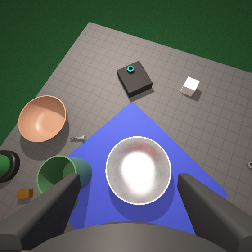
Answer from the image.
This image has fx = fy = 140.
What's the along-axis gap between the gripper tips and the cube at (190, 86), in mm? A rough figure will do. roughly 333mm
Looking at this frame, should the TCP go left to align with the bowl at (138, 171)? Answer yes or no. no
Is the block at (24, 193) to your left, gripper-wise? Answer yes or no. yes
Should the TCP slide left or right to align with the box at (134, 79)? right
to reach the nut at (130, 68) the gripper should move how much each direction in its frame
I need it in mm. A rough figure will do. right 5mm, up 136mm and forward 378mm
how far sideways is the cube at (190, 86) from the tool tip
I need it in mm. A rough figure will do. right 177mm
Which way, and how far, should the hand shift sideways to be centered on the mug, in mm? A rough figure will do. left 182mm
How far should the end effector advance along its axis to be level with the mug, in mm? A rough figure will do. roughly 250mm
